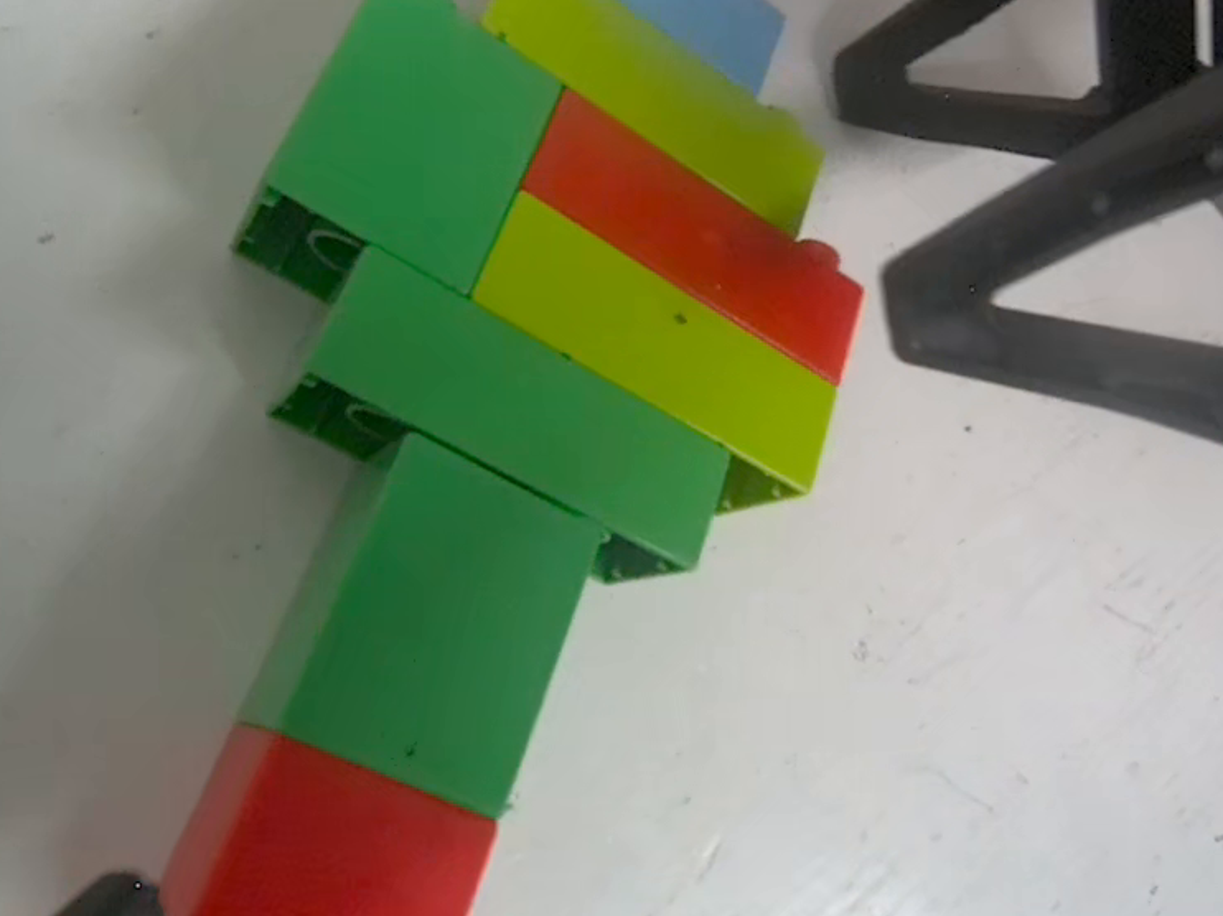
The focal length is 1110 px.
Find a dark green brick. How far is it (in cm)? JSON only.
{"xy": [416, 134], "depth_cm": 16.2}
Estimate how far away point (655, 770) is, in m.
0.190
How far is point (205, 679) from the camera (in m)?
0.159
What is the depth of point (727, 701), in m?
0.201
